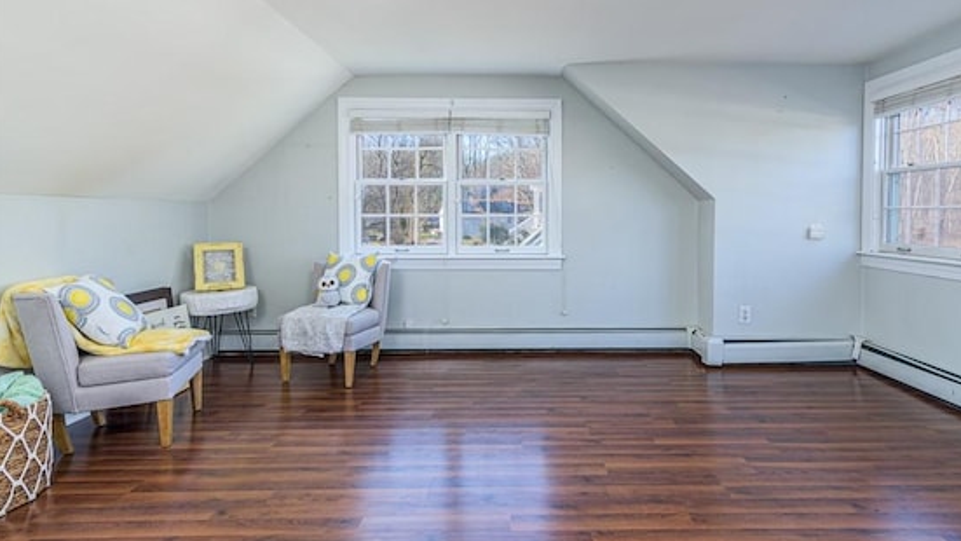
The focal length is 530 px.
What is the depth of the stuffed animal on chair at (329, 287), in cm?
390.0
